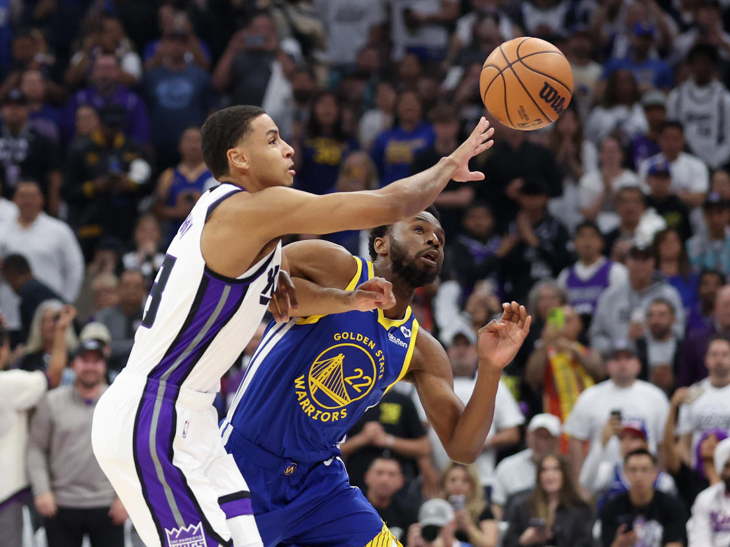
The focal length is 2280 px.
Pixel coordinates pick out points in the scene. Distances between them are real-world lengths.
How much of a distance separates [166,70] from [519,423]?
391 inches

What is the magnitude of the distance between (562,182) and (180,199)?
4.60 m

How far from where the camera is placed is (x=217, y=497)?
9.86 metres

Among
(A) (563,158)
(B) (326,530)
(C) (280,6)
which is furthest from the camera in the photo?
(C) (280,6)

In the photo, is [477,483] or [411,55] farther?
[411,55]

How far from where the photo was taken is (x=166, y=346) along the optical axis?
9.80 metres

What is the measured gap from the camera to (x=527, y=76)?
41.0 feet

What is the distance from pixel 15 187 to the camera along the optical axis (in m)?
28.5

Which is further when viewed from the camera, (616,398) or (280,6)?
(280,6)

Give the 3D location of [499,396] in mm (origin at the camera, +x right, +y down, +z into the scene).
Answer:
(1322, 1212, 22381)

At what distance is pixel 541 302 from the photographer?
2372 cm

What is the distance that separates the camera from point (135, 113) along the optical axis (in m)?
29.4

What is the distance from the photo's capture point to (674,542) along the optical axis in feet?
64.3

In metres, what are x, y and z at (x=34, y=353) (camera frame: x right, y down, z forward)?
(-3.24, 0.79, 22.37)

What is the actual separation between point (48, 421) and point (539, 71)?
8.55 m

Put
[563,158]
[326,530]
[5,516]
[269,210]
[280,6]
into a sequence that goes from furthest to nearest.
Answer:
1. [280,6]
2. [563,158]
3. [5,516]
4. [326,530]
5. [269,210]

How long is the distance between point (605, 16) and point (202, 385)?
23958mm

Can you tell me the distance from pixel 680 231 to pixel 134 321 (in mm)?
6775

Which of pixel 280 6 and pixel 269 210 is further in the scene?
pixel 280 6

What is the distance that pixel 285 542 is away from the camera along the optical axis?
11.7 m

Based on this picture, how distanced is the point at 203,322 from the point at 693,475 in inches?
482

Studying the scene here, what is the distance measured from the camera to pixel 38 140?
28423mm

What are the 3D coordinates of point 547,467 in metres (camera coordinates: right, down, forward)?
(1.63, 1.73, 20.33)
